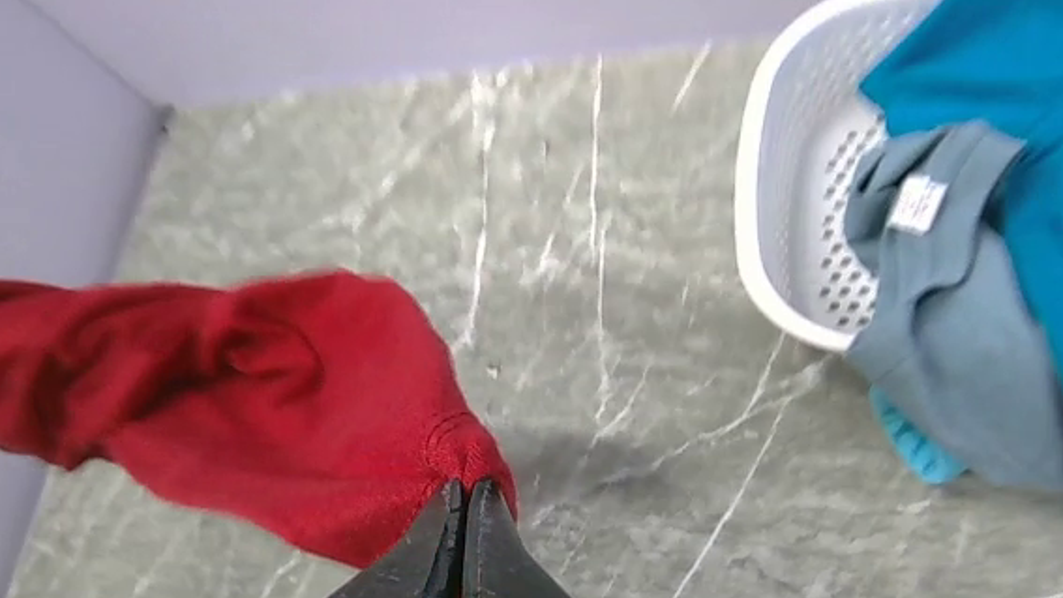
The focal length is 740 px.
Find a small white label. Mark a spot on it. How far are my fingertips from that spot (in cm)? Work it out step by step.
Where the fingertips would meet: at (468, 498), depth ≈ 14.9 cm
Small white label: at (919, 199), depth ≈ 38.5 cm
Ahead = object depth − fingertip depth = 38.5 − 14.9 = 23.6 cm
Right of the fingertips ≈ 22.9 cm
Down from the fingertips ≈ -12.8 cm
Distance = √(ahead² + right² + down²) = √(23.6² + 22.9² + (-12.8)²) = 35.3 cm
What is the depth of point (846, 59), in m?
0.48
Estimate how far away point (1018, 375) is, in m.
0.35
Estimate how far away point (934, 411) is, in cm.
36.4
